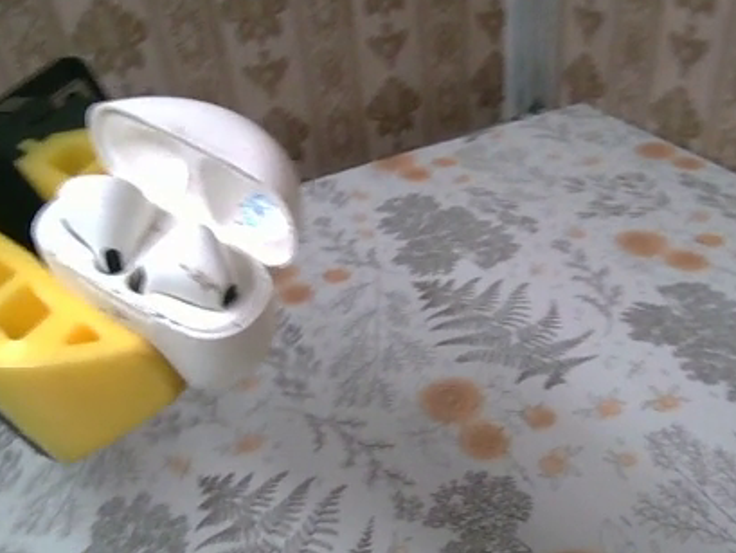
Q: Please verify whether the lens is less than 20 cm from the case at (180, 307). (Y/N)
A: Y
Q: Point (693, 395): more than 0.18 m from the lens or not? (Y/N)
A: Y
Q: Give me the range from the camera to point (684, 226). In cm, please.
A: approx. 58.9 cm
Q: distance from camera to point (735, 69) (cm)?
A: approx. 63.6 cm
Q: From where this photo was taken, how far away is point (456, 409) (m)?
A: approx. 0.441 m
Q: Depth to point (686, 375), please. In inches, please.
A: approx. 17.4 in
